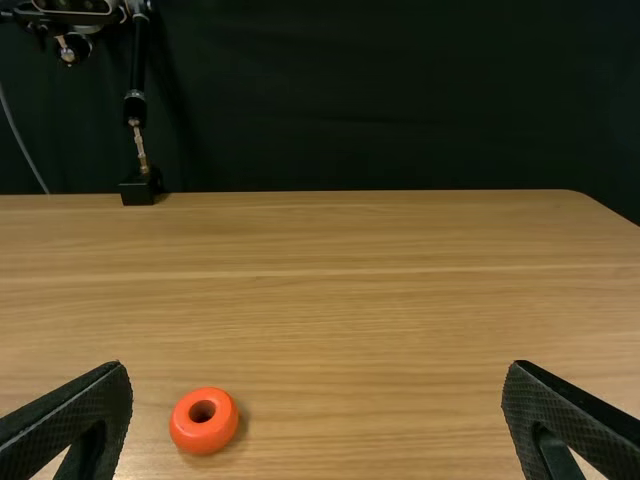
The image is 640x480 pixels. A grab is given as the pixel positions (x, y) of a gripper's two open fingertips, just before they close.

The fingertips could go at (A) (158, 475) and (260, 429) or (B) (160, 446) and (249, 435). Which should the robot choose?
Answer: B

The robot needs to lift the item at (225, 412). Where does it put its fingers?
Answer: [[155, 446], [253, 411]]

